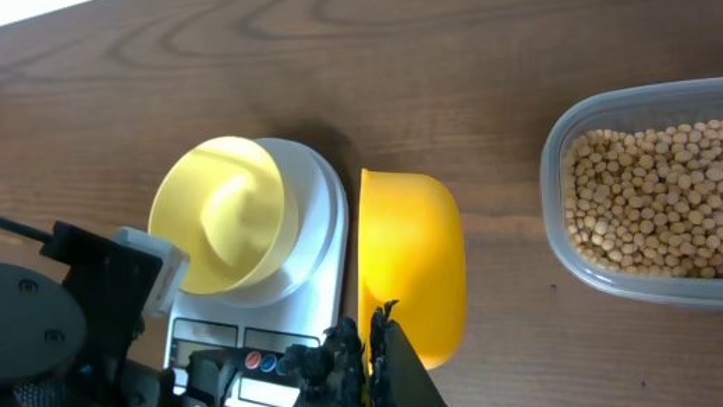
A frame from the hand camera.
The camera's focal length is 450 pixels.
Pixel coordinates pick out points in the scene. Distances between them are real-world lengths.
est. distance the spot at (385, 73) to the spot at (145, 31) ... 33.8cm
depth diff the spot at (187, 81) - the spot at (385, 73) ... 8.9cm
camera-to-spot at (658, 335) distance ... 28.3cm
more distant: the spot at (566, 94) or the spot at (243, 7) ... The spot at (243, 7)
measured depth of the spot at (145, 31) ... 55.3cm
the spot at (350, 57) z distance from camera ... 42.9cm
the spot at (243, 7) → the spot at (658, 335) length ... 49.0cm
